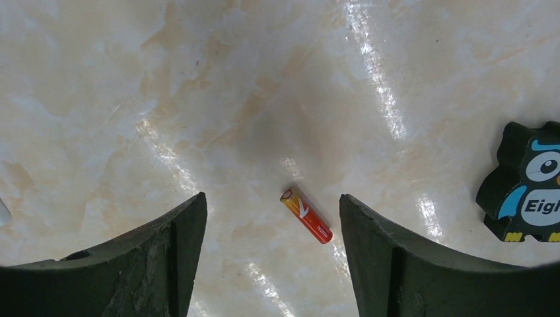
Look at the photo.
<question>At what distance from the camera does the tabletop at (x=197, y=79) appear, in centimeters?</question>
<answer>15.3 centimeters.</answer>
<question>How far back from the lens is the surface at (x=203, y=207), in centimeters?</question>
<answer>14.1 centimeters.</answer>
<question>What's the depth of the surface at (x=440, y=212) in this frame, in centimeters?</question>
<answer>18.4 centimeters.</answer>
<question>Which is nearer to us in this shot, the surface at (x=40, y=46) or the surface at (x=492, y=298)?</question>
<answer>The surface at (x=492, y=298).</answer>
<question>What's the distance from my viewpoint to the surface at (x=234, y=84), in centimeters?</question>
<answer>15.4 centimeters.</answer>
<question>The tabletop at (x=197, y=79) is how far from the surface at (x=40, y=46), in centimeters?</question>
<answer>8.4 centimeters.</answer>
